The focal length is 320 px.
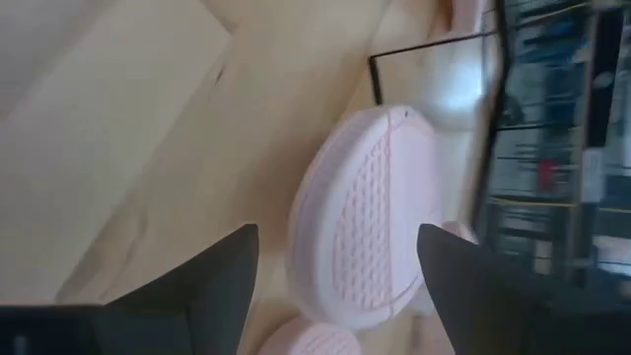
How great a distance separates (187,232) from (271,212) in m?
0.052

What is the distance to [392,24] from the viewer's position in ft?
0.944

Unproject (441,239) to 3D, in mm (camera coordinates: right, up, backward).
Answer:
(37, -17, -92)

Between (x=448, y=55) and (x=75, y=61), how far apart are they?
41.3cm

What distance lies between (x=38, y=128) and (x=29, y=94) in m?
0.011

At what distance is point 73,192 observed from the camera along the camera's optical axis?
0.110m

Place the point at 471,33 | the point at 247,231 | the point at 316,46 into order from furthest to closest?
1. the point at 471,33
2. the point at 316,46
3. the point at 247,231

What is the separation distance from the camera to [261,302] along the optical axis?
184 millimetres

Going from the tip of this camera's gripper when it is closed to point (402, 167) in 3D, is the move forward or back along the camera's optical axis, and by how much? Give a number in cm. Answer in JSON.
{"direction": "forward", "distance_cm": 4.6}

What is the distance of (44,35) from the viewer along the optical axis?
101 mm

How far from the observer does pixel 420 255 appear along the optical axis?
4.14 inches

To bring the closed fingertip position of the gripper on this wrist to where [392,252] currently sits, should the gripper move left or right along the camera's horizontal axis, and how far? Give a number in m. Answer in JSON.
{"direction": "right", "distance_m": 0.028}

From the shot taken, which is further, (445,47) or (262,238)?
(445,47)

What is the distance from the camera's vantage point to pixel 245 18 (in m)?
0.161

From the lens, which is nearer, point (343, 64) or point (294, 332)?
point (294, 332)

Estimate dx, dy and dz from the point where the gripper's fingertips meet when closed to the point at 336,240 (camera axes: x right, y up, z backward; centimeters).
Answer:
(-0.1, -0.5, -1.6)

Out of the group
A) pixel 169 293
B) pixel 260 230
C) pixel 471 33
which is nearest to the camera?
pixel 169 293

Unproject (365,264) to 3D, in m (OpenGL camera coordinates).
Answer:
(0.023, -0.037, -0.138)

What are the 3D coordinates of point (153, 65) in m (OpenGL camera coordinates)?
(-0.064, 0.046, -0.128)

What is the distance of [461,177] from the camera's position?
499 millimetres

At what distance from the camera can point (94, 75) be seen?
0.113m

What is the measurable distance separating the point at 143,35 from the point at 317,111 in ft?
0.369

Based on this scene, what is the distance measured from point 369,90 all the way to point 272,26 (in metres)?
0.110

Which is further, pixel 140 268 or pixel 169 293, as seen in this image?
pixel 140 268

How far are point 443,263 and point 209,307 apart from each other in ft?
0.206

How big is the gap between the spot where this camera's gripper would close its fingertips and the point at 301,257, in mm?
23

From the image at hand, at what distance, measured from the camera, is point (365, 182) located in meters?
0.133
